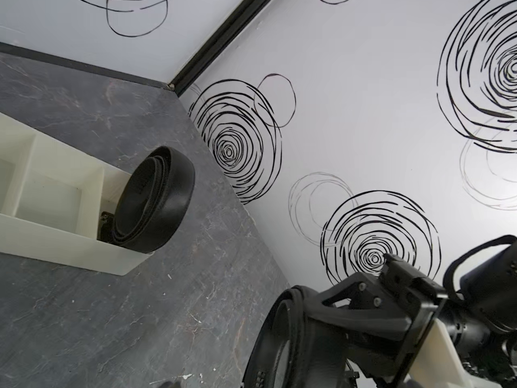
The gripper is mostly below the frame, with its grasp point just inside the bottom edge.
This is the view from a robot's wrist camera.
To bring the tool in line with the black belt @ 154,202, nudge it left.
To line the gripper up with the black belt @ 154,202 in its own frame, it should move 159 millimetres to the left and 28 millimetres down.
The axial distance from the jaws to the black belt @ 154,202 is 241 millimetres.
